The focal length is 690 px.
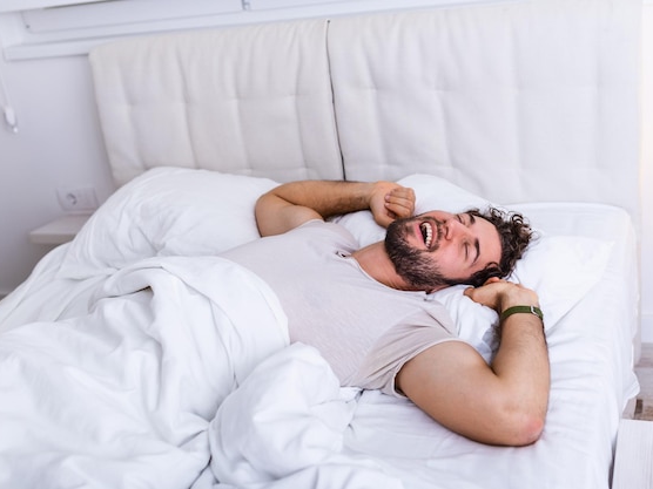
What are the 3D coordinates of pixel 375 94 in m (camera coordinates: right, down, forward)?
(0.14, -0.44, 2.03)

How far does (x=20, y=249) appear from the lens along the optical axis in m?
2.91

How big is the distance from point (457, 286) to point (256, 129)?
0.93 m

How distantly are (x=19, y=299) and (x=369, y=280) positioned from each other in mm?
1038

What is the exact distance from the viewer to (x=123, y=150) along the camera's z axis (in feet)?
7.85

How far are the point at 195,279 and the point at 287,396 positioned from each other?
0.39 m

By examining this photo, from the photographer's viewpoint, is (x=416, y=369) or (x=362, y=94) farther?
(x=362, y=94)

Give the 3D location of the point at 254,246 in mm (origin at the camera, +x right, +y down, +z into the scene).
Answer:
(-169, 6, 1604)

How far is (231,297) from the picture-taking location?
1.37 m

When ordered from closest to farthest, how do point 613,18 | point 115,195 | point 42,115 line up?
point 613,18 → point 115,195 → point 42,115

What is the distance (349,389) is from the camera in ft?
4.44

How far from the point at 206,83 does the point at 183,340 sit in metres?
1.14

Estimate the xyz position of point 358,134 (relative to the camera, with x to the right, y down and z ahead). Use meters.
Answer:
(0.10, -0.33, 2.08)

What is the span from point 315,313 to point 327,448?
344 mm

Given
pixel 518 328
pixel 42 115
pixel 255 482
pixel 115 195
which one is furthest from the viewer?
pixel 42 115

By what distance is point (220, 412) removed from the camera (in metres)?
1.19

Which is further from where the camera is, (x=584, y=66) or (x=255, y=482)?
(x=584, y=66)

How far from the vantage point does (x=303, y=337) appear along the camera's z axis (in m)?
1.38

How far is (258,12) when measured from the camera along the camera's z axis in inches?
87.7

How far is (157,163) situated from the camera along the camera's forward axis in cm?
237

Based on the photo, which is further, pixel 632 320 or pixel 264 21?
pixel 264 21

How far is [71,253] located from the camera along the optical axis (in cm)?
205

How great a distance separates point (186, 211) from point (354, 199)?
48 centimetres
